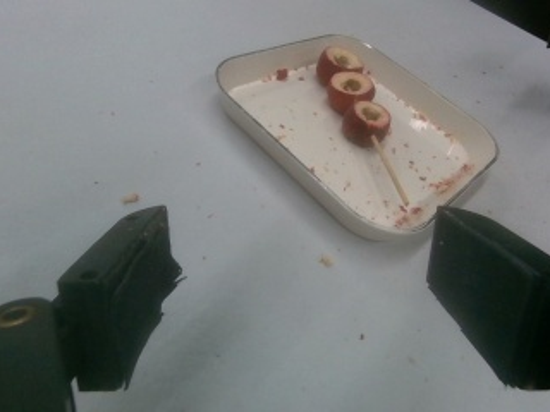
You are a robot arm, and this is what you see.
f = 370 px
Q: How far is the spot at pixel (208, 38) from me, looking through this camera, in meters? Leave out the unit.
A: 0.271
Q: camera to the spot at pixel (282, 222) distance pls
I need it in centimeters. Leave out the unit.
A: 18.3
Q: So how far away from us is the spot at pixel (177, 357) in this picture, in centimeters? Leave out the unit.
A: 13.2
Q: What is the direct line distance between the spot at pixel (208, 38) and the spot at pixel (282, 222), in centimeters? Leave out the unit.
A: 16.6
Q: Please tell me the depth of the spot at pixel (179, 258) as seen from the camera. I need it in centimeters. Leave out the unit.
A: 15.6
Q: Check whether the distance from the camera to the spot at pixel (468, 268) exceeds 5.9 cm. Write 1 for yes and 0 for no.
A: 1
